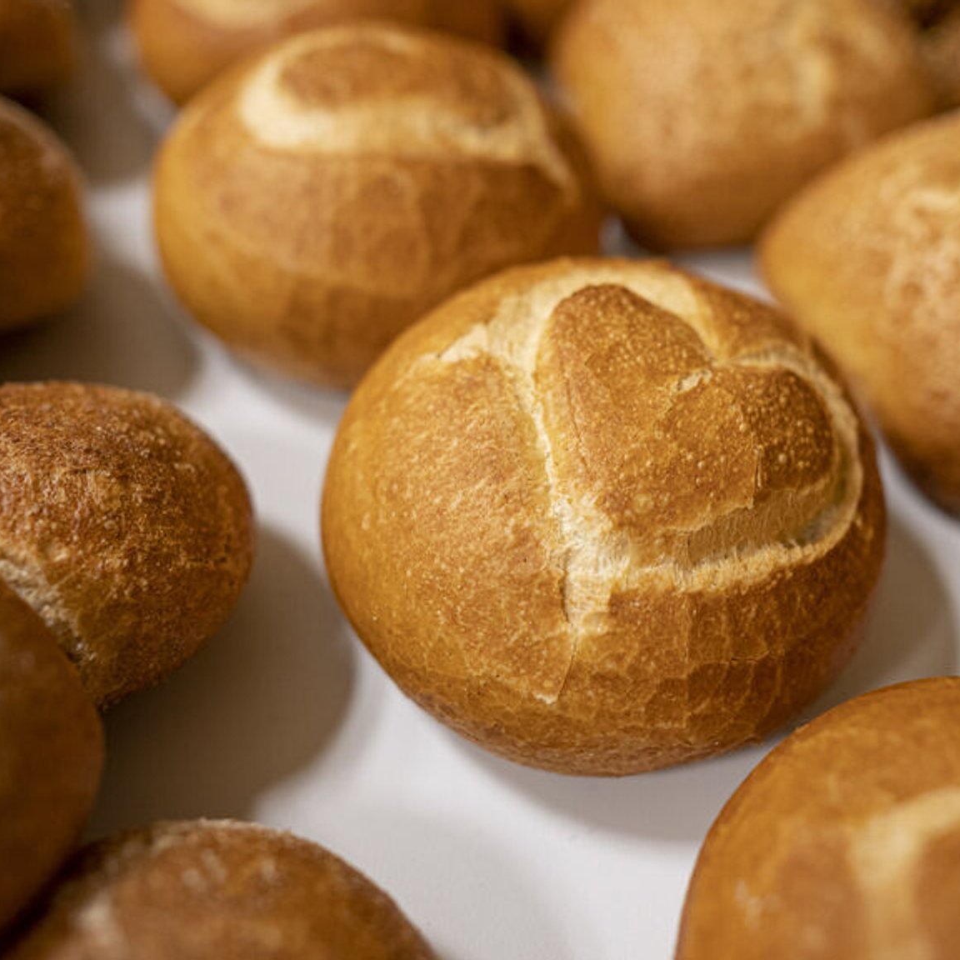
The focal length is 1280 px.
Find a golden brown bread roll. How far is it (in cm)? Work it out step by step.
Location: (605, 517)
Endpoints: (328, 475), (881, 557)
Size in pixels = sqrt((881 - 328)**2 + (557 - 475)**2) = 559 px
True size ~ 9.2 cm
Distance = focal length * true size / size in pixels = 1280 * 9.2 / 559 = 21.1 cm
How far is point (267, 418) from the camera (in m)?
0.28
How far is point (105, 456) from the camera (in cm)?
21.0
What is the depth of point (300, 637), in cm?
24.7
